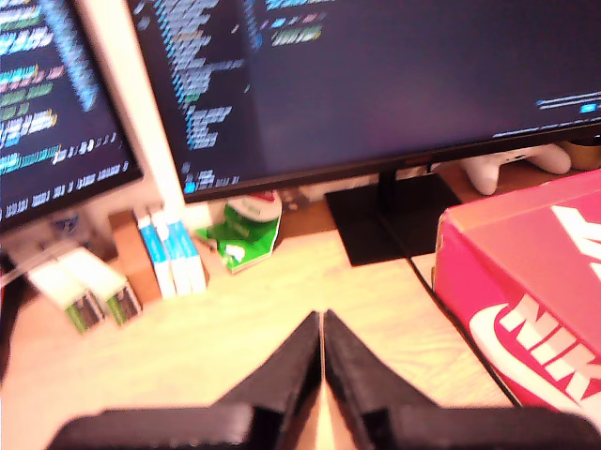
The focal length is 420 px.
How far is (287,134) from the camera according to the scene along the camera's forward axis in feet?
1.506

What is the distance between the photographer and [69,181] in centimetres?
45.9

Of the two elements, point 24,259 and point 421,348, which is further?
point 24,259

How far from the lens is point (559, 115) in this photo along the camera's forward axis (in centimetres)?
49.5

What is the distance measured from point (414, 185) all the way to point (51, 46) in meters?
0.498

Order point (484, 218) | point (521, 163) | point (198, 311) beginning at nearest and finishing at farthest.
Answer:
1. point (484, 218)
2. point (198, 311)
3. point (521, 163)

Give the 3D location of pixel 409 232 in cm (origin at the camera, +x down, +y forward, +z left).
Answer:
(-0.2, 57.3, -13.3)

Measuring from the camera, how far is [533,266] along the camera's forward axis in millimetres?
348

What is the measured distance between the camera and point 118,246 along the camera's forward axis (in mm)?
525

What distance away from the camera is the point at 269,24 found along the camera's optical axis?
1.321 ft

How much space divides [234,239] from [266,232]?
4.5 centimetres

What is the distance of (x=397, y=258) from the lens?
53.8 cm

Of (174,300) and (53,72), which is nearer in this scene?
(53,72)

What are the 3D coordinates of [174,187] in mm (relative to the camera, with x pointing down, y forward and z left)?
(-64, 594, 191)

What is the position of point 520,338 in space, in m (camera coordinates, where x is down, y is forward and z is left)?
(0.088, 0.355, -0.174)

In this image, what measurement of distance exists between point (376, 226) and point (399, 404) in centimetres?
51.8

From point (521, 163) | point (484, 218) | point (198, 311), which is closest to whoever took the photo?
point (484, 218)

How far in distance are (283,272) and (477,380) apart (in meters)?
0.254

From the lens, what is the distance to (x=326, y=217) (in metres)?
0.633

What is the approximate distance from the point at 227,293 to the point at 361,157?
229 millimetres

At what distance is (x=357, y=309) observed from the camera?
1.557 feet

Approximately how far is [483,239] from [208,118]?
294 millimetres

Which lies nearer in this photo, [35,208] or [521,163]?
[35,208]
